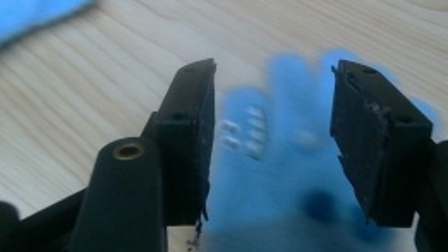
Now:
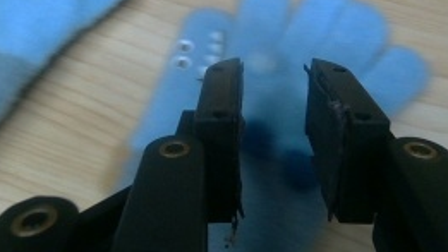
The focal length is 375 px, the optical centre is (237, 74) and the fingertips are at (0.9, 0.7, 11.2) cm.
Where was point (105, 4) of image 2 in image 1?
[62, 10]
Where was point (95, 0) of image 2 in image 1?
[55, 6]
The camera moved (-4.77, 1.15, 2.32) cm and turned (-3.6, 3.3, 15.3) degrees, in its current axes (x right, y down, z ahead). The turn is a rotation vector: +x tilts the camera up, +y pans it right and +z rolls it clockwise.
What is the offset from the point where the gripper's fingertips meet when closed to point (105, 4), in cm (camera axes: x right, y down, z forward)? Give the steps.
In image 1: (62, 10)
Lens distortion: small
With the camera's turn undone = (62, 10) rotated by (3.6, -3.3, -15.3) degrees = (19, 37)
Disparity in x = 19 - 105 = -86 px
Pixels from centre = 19 - 237 = -218 px
Depth = (focal length * move right - pixels from centre * move ahead) / disparity = (375 * (-4.77) - (-218) * 2.32) / (-86) = (-1788.75 - (-505.76)) / (-86) = -1282.99 / (-86) = 14.9 cm
Right of the camera = (x - centre x) * depth / focal length = (105 - 237) * 14.9 / 375 = -5.2 cm
Down from the camera = (y - centre y) * depth / focal length = (4 - 74) * 14.9 / 375 = -2.8 cm
From the fingertips = (right, down, depth) - fingertips = (-5.2, -2.8, 14.9) - (0.9, 0.7, 11.2) = (-6.1, -3.5, 3.7) cm
Would the fingertips close on that exact spot? no
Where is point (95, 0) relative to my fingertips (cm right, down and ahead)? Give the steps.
In image 1: (55, 6)
Lens distortion: small
With the camera's turn undone = (55, 6) rotated by (3.6, -3.3, -15.3) degrees = (10, 35)
Disparity in x = 10 - 95 = -85 px
Pixels from centre = 10 - 237 = -227 px
Depth = (focal length * move right - pixels from centre * move ahead) / disparity = (375 * (-4.77) - (-227) * 2.32) / (-85) = (-1788.75 - (-526.64)) / (-85) = -1262.11 / (-85) = 14.8 cm
Right of the camera = (x - centre x) * depth / focal length = (95 - 237) * 14.8 / 375 = -5.6 cm
Down from the camera = (y - centre y) * depth / focal length = (0 - 74) * 14.8 / 375 = -2.9 cm
From the fingertips = (right, down, depth) - fingertips = (-5.6, -2.9, 14.8) - (0.9, 0.7, 11.2) = (-6.5, -3.6, 3.6) cm
Would the fingertips close on that exact spot? no
